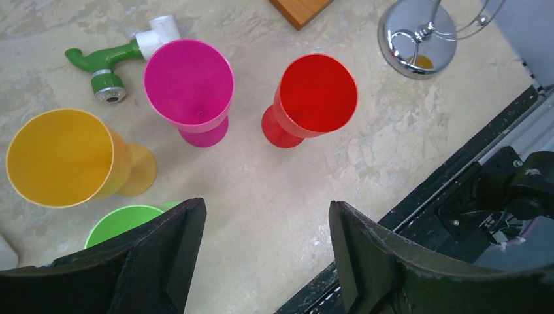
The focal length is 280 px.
Is the pink cup located at (x=189, y=81) too far for the gripper's fingertips, given they can travel 30 cm at most? Answer yes or no.
no
Compared to the green cup located at (x=127, y=217), is the red cup located at (x=312, y=109) more to the left or to the right in this photo?
right
The yellow cup located at (x=74, y=163) doesn't move. Which direction in the frame, up or down, does the pink cup located at (x=189, y=81) have to travel to reach it?
down
Going by the image alone, is the yellow cup located at (x=74, y=163) on the right or the left of the red cup located at (x=312, y=109)?
left
If the robot picked up the pink cup located at (x=189, y=81) and carried it over to the green cup located at (x=127, y=217), would it move up or down in the image?
down
Down or up in the picture: which way must the green cup located at (x=127, y=217) go to end up at the red cup located at (x=312, y=109)?
up
